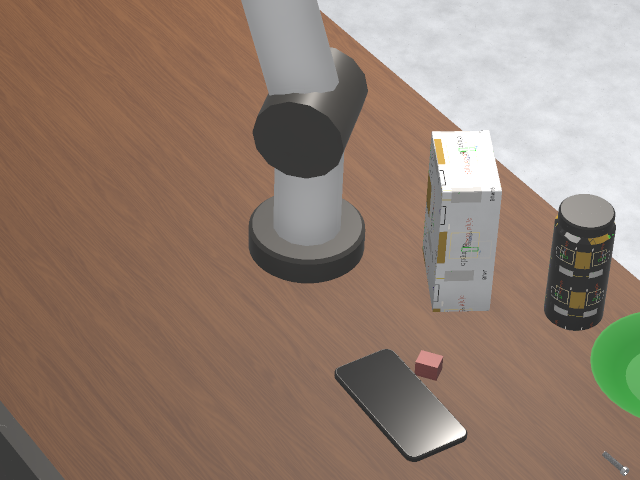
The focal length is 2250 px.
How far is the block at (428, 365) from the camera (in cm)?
233.7
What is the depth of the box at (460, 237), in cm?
246.1
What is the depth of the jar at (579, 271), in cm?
252.9
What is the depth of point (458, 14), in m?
4.296
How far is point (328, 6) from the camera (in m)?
4.303
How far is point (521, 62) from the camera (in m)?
4.181
